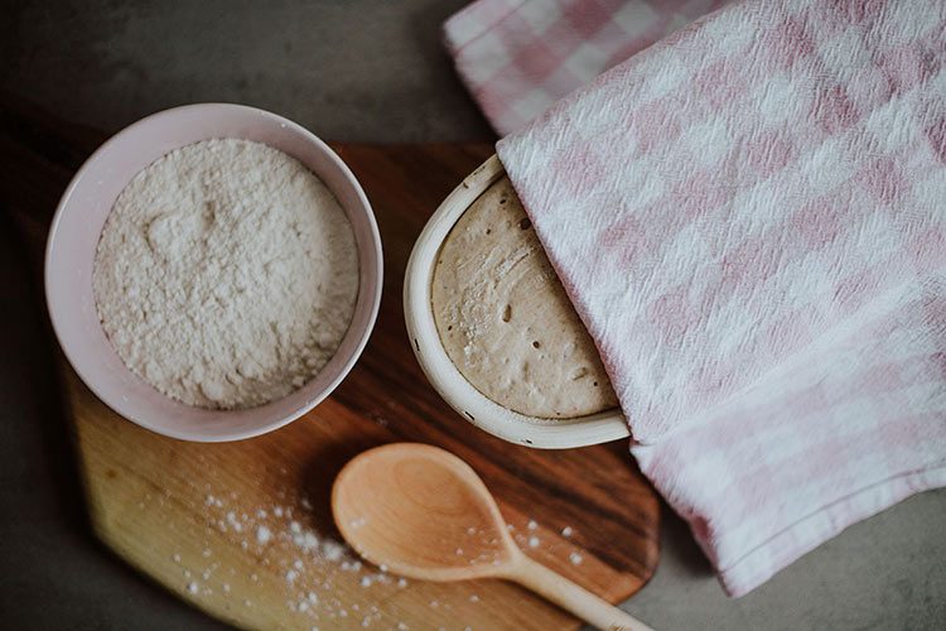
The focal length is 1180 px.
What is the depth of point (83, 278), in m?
0.51
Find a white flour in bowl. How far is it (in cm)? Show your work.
Location: (226, 275)
Endpoints: (208, 406), (244, 141)
Apparent size = √((244 − 208)² + (406 − 141)²) = 267 px
True size ≈ 11.4 cm
Distance from the camera = focal length × true size ÷ apparent size = 1180 × 11.4 ÷ 267 = 50.4 cm
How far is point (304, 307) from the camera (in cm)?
50.2
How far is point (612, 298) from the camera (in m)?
0.47
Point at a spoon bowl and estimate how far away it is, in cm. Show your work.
Location: (420, 515)
Endpoints: (337, 480), (516, 555)
Apparent size = √((516 − 337)² + (555 − 480)²) = 194 px
True size ≈ 8.8 cm
Distance from the camera = focal length × true size ÷ apparent size = 1180 × 8.8 ÷ 194 = 53.5 cm
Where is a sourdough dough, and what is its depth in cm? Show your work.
Location: (513, 314)
Endpoints: (463, 213), (564, 415)
Apparent size = √((564 − 463)² + (415 − 213)²) = 226 px
True size ≈ 9.1 cm
Distance from the camera = focal length × true size ÷ apparent size = 1180 × 9.1 ÷ 226 = 47.5 cm
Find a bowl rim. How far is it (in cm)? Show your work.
Location: (371, 297)
Endpoints: (43, 292), (381, 256)
Apparent size = √((381 − 43)² + (292 − 256)²) = 340 px
True size ≈ 14.2 cm
Distance from the camera = focal length × true size ÷ apparent size = 1180 × 14.2 ÷ 340 = 49.3 cm
